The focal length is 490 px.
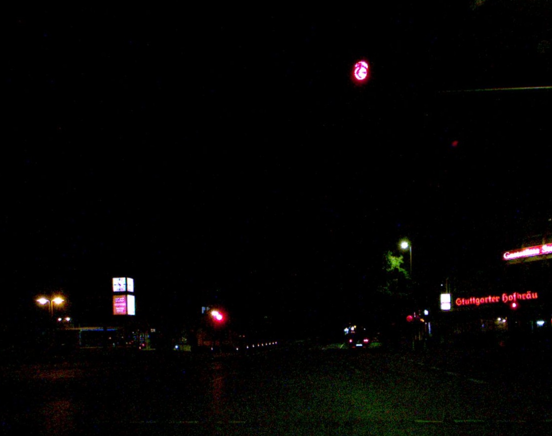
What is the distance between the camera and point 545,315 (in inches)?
1345

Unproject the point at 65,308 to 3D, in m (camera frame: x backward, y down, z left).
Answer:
(-30.40, 5.38, 12.56)

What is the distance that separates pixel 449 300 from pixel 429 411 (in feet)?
111

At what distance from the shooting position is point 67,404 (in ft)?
37.0

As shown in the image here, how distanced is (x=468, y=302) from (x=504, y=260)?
432 cm

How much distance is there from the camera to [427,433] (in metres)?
6.56

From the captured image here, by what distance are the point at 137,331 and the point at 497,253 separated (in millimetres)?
37517

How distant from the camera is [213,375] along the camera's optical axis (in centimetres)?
1788

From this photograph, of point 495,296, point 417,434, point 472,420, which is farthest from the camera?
point 495,296

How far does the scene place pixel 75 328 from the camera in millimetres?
50857

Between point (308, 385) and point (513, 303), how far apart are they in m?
20.7

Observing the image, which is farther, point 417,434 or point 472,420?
point 472,420

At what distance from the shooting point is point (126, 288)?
102 feet

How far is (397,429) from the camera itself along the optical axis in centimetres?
688

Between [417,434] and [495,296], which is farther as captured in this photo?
[495,296]

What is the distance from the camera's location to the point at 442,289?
4511 cm

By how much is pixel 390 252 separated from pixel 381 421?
30914mm

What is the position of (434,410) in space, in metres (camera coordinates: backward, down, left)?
(-8.61, 3.56, -3.03)

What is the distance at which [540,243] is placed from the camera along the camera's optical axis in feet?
109

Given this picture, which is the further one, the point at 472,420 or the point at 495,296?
the point at 495,296

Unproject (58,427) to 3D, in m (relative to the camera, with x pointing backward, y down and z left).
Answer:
(-8.06, 3.43, 3.65)

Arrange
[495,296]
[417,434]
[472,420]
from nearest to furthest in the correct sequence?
1. [417,434]
2. [472,420]
3. [495,296]

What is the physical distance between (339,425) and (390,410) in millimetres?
1753
